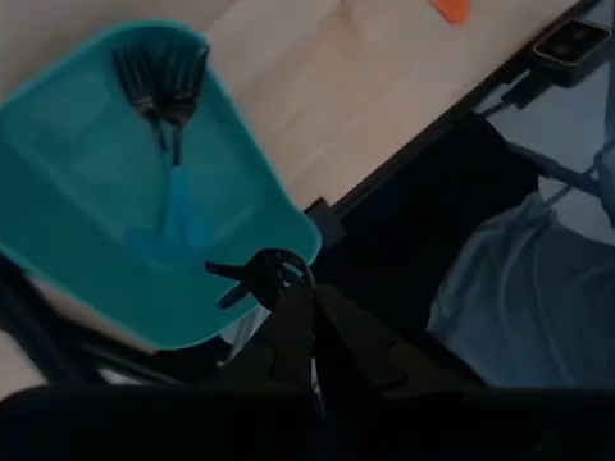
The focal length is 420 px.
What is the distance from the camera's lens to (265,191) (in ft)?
1.083

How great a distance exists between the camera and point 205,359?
0.365 metres

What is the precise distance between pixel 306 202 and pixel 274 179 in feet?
0.312

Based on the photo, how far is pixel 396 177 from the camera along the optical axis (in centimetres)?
41.8

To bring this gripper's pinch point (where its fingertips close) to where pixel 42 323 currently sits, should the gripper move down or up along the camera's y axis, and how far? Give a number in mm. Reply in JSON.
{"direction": "down", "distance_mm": 34}

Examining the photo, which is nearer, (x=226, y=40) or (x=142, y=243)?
(x=226, y=40)

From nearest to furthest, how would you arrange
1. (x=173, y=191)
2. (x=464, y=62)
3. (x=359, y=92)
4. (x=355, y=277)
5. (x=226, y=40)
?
(x=226, y=40) < (x=173, y=191) < (x=359, y=92) < (x=464, y=62) < (x=355, y=277)

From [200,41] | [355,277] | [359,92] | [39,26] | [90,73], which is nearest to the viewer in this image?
[200,41]

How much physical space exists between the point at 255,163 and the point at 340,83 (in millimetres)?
94

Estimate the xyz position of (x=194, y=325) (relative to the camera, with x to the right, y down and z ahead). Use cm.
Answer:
(-8.6, 7.2, 30.8)

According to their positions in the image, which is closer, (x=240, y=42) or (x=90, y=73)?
(x=90, y=73)

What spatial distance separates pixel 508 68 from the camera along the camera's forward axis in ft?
1.302

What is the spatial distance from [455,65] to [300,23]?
0.159 metres

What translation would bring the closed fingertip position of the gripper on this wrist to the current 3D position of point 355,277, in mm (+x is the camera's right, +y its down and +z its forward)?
(51, 33, 364)

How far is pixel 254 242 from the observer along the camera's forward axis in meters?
0.333

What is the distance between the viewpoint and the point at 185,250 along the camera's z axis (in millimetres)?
344

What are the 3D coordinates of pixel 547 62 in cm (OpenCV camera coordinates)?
(20.7, -14.6, 37.3)

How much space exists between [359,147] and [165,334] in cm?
22.6

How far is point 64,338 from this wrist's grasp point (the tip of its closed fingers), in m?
0.198

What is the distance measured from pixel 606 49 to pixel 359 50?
0.707 ft

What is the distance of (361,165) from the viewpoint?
1.283ft

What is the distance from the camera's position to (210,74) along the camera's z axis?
229 millimetres

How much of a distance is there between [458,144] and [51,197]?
0.365 m

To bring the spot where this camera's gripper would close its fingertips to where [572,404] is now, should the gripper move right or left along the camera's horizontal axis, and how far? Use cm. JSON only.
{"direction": "right", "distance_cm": 2.0}

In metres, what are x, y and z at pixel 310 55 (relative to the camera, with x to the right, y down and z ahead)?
(0.002, -0.127, 0.302)

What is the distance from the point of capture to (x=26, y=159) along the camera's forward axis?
0.245 m

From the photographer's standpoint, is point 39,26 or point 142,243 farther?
point 142,243
